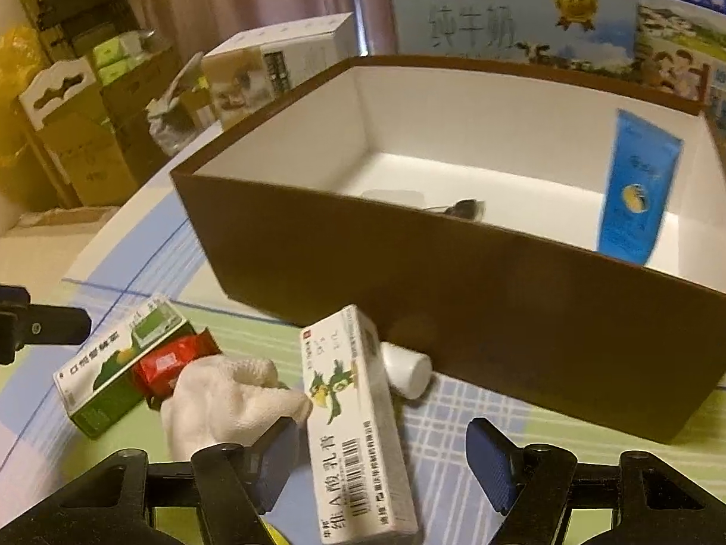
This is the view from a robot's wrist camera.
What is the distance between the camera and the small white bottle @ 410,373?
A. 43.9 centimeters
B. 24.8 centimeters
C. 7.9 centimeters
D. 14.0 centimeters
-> B
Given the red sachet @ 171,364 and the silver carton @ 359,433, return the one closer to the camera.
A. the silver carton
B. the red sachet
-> A
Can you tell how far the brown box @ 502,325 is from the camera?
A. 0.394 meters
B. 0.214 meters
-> B
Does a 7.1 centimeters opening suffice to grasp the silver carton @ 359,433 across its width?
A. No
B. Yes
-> B
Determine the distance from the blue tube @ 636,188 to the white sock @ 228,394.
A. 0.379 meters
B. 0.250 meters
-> B
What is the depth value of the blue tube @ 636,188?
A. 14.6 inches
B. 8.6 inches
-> B
